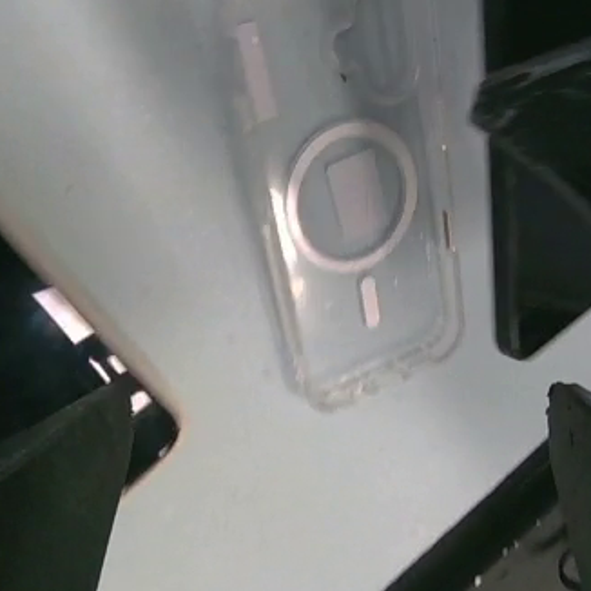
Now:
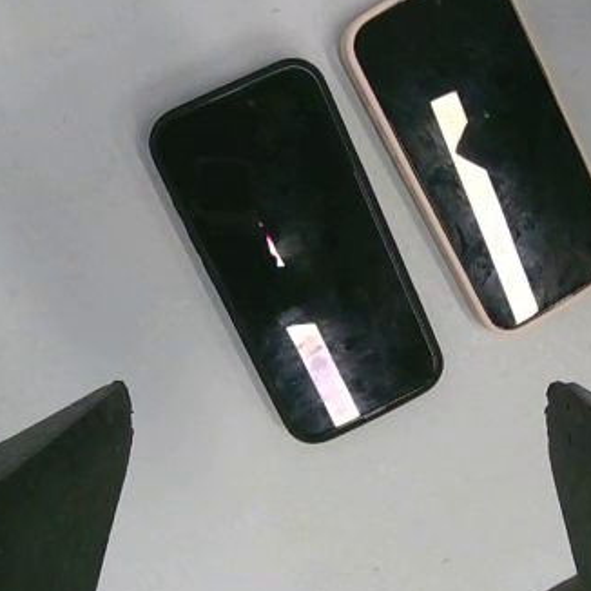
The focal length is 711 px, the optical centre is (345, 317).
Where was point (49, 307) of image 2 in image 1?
out of view
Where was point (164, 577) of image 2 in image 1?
out of view
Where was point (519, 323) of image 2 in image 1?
hidden
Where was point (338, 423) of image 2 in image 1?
out of view
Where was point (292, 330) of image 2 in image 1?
out of view
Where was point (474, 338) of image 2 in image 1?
out of view
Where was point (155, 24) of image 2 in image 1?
out of view
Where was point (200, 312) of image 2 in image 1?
out of view
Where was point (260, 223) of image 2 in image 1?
out of view
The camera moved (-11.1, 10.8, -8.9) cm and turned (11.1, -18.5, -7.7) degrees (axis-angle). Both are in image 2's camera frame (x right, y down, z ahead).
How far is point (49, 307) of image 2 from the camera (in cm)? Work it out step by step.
In image 1: out of view, so can't triangulate
Depth by eye ≈ 28.6 cm
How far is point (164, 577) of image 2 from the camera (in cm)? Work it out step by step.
In image 1: out of view, so can't triangulate
Depth by eye ≈ 31.5 cm
